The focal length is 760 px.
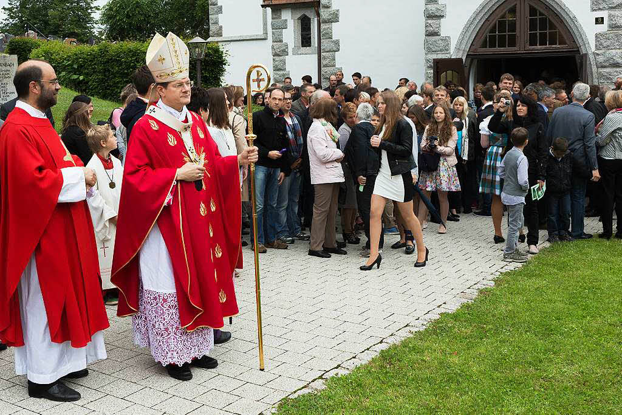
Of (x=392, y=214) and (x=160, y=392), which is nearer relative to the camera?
(x=160, y=392)

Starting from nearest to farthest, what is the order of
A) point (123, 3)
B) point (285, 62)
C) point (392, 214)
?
point (392, 214) → point (285, 62) → point (123, 3)

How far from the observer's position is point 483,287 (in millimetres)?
7902

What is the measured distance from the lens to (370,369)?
5531 mm

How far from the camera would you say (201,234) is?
5.37 meters

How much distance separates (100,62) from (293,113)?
45.8ft

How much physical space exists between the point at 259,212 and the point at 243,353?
385cm

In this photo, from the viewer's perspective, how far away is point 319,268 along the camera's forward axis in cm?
877

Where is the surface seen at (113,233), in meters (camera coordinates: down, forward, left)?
(0.24, 7.28, 1.90)

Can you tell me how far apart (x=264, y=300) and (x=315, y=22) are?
645 inches

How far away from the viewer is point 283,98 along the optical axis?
9422 mm

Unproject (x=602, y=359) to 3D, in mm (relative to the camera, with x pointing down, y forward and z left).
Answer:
(1132, 5660, -2172)

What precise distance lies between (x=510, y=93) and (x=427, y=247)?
10.0ft

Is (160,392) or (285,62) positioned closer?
(160,392)

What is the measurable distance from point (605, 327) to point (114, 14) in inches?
1794

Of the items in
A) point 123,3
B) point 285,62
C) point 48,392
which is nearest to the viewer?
point 48,392

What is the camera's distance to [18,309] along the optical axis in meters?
5.12

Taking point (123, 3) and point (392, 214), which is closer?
point (392, 214)

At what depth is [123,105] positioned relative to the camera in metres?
9.49

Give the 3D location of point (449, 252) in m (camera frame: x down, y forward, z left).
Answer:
(0.56, 9.48, -1.73)

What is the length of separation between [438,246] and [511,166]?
4.82 feet

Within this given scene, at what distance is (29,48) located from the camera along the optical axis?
27406mm

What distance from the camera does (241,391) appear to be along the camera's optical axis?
17.0ft
